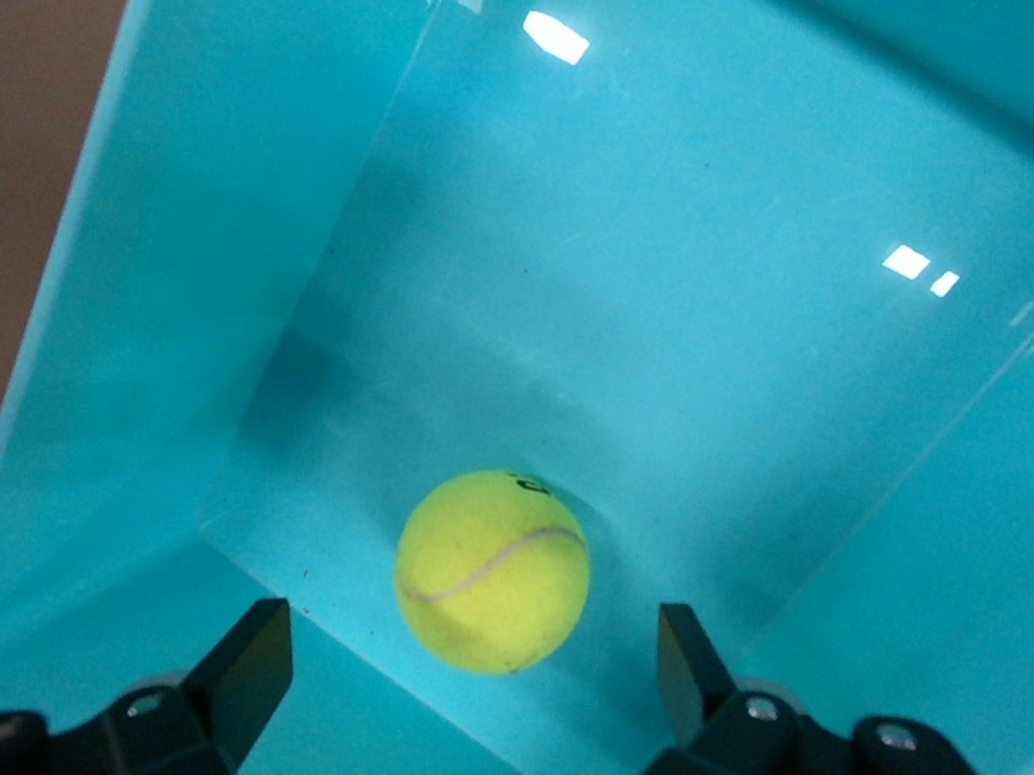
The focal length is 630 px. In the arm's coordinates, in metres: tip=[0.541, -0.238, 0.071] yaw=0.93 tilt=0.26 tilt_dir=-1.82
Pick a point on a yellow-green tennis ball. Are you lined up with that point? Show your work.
Yellow-green tennis ball: pixel (493, 552)
Spot straight below the gripper: (497, 583)
Offset right in the picture ≈ -0.002 m
Offset up in the picture ≈ 0.007 m
Picture right, in the arm's axes = (cos(yaw), sin(yaw)) = (cos(0.93), sin(0.93)) = (0.598, 0.802)
Picture up, in the arm's axes = (-sin(yaw), cos(yaw)) = (-0.802, 0.598)
Move = offset right × picture right + offset up × picture up = -0.002 × (0.598, 0.802) + 0.007 × (-0.802, 0.598) = (-0.007, 0.003) m
Target = tip + move = (0.541, -0.238) + (-0.007, 0.003) = (0.534, -0.235) m
Length of the move = √((-0.007)² + 0.003²) = 0.008 m
Lined up (within 0.02 m)? 0.008 < 0.02, so yes
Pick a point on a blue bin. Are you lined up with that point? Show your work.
Blue bin: pixel (698, 273)
Spot straight below the gripper: (497, 583)
Offset right in the picture ≈ 0.054 m
Offset up in the picture ≈ 0.086 m
Picture right, in the arm's axes = (cos(yaw), sin(yaw)) = (cos(0.93), sin(0.93)) = (0.598, 0.802)
Picture up, in the arm's axes = (-sin(yaw), cos(yaw)) = (-0.802, 0.598)
Move = offset right × picture right + offset up × picture up = 0.054 × (0.598, 0.802) + 0.086 × (-0.802, 0.598) = (-0.037, 0.095) m
Target = tip + move = (0.541, -0.238) + (-0.037, 0.095) = (0.504, -0.143) m
Length of the move = √((-0.037)² + 0.095²) = 0.102 m
Lined up (within 0.02 m)? 0.102 ≥ 0.02, so no
